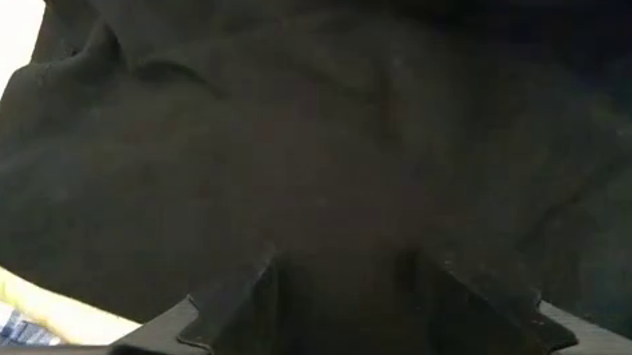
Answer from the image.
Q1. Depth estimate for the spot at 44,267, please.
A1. It's 114 millimetres away.

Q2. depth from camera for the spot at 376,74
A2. The camera is 121 millimetres from the spot at 376,74.

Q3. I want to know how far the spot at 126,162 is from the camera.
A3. The depth is 121 millimetres.

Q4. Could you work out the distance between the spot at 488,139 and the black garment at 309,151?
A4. Just about 46 millimetres.

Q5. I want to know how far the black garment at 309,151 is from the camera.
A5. It's 118 millimetres away.

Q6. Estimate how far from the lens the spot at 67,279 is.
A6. About 113 millimetres.

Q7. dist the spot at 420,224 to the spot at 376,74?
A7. Straight line: 44 millimetres.

